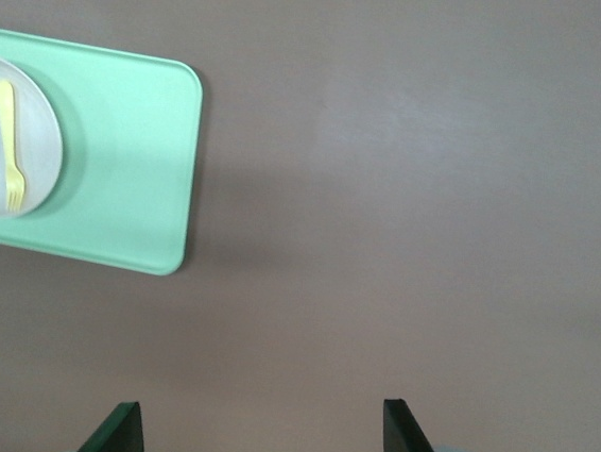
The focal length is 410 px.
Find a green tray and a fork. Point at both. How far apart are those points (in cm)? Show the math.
Green tray: pixel (125, 106), depth ≈ 50.4 cm
Fork: pixel (15, 180), depth ≈ 53.1 cm
Difference in the image plane ≈ 17.7 cm
Depth difference = 53.1 - 50.4 = 2.7 cm
Straight-line distance = √(difference in the image plane² + depth difference²) = √(17.7² + 2.7²) = 17.9 cm
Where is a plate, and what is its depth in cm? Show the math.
Location: (38, 133)
Edges: (5, 61), (5, 216)
Size in the image = 216 - 61 = 155 px
Physical size ≈ 19.4 cm
Depth = focal length · physical size / size in the image = 410 · 19.4 / 155 = 51.3 cm
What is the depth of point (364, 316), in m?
0.547
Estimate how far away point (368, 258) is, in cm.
52.8
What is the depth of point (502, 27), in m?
0.450
